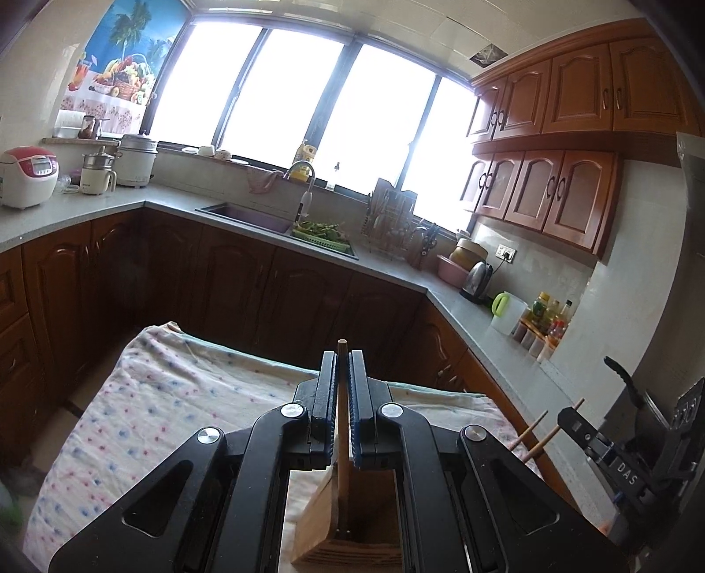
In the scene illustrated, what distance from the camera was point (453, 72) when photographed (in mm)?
1410

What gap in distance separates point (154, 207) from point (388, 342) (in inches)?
51.59

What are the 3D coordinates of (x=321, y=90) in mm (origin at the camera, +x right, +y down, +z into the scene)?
(-122, -1366, 1508)

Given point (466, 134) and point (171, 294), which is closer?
point (171, 294)

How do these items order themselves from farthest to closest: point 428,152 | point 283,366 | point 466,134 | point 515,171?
point 428,152
point 466,134
point 515,171
point 283,366

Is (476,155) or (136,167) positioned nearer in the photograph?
(136,167)

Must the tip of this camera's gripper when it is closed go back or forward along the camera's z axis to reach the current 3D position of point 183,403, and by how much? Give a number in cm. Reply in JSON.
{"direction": "forward", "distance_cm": 18.0}

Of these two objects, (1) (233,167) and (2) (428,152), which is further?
(2) (428,152)

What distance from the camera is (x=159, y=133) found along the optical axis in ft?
4.854

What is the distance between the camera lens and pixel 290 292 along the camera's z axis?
121.1 centimetres

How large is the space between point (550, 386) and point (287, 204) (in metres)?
1.588

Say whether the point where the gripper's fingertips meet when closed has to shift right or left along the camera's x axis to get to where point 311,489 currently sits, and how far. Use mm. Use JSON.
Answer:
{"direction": "left", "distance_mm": 34}

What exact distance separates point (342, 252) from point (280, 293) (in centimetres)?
33.7

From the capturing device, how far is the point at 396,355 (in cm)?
131.5

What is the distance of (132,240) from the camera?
3.299 ft

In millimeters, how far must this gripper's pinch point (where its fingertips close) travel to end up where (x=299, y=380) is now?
346

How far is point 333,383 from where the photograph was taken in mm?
98

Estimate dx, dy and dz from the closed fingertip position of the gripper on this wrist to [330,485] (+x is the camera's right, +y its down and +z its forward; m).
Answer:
(-0.006, 0.116, 0.040)

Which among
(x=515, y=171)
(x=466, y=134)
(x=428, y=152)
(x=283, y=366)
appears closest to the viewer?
(x=283, y=366)

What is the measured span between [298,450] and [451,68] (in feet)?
7.581

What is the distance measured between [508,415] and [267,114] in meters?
2.049

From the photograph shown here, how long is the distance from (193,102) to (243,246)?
4.565 ft

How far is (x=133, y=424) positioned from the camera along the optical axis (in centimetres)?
23.8

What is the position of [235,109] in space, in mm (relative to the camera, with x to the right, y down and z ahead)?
(-727, -1266, 1513)

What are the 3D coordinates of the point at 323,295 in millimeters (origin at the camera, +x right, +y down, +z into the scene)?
(-70, 28, 1223)

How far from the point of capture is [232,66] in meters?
1.358

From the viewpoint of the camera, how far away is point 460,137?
5.412ft
